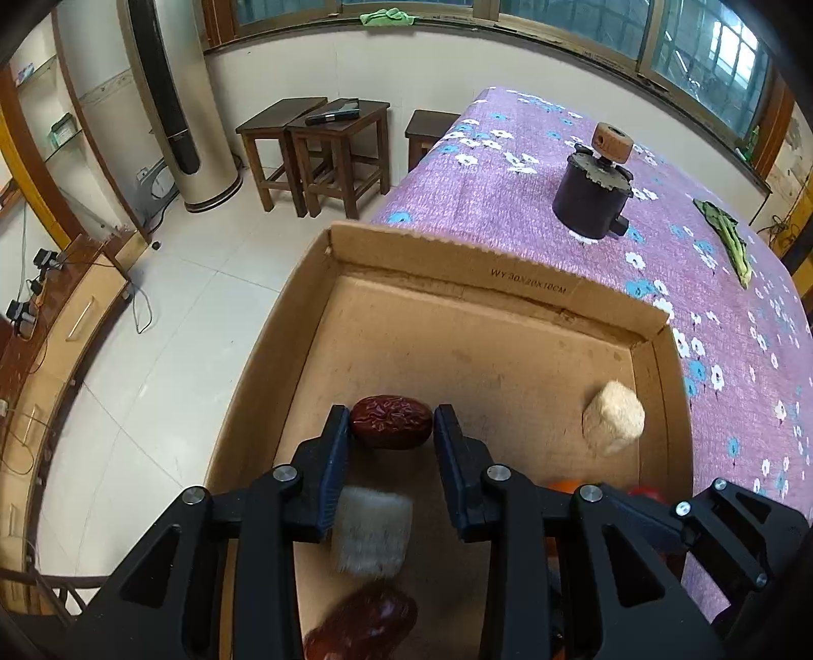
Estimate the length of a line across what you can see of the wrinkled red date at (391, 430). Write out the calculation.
Physical size ≈ 2.1 cm
Edges: (391, 395), (391, 450)
Size in the image = 450 - 395 = 55 px
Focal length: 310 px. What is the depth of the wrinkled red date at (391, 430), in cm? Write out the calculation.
Depth = focal length × physical size / size in the image = 310 × 2.1 / 55 = 11.8 cm
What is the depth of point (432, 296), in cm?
16.4
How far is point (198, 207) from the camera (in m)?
1.396
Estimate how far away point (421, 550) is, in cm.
10.4
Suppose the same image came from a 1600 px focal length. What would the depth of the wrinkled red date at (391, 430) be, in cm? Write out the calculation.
Depth = focal length × physical size / size in the image = 1600 × 2.1 / 55 = 61.1 cm
